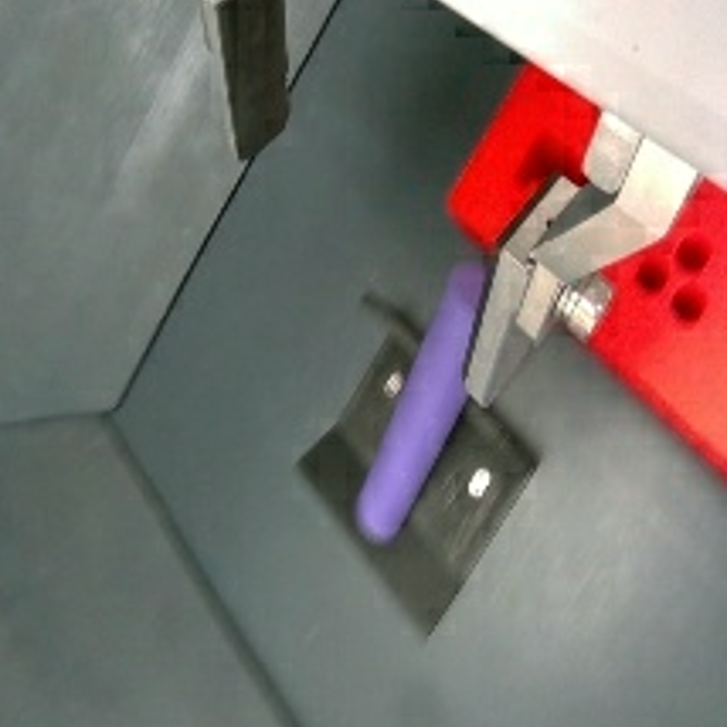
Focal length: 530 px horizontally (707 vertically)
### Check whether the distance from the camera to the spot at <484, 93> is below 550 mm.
Yes.

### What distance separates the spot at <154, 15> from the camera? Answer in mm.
387 mm.

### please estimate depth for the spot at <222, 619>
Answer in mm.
415 mm.

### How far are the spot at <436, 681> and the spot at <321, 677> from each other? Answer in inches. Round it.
3 in.

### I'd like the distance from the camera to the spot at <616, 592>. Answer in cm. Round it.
33 cm.

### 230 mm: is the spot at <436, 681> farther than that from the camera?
Yes.

